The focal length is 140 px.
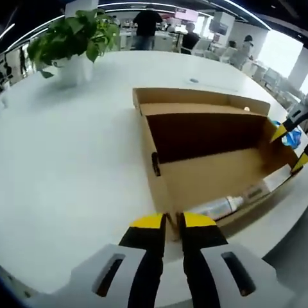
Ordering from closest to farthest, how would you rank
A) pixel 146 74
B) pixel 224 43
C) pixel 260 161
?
pixel 260 161 → pixel 146 74 → pixel 224 43

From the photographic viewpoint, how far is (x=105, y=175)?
0.217 meters

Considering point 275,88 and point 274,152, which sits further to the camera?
point 275,88

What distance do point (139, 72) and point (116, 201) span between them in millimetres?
496

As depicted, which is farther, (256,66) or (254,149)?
(256,66)

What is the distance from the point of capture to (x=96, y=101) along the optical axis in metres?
0.343

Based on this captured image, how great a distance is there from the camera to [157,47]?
2.280 meters

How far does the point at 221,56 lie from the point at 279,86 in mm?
2421

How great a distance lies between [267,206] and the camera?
189mm

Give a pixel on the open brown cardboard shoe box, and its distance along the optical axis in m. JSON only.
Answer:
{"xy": [175, 173], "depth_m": 0.225}

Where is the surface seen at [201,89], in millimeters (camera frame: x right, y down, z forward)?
(171, -241, 440)

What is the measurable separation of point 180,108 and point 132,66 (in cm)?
41.7

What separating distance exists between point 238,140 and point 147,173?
0.215 metres

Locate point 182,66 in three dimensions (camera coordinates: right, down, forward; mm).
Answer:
(135, -462, 595)

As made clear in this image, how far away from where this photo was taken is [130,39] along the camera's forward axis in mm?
2085

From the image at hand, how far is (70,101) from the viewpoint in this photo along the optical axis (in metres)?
0.344

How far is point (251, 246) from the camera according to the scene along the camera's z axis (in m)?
0.146

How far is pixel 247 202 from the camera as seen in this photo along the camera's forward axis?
0.172 m
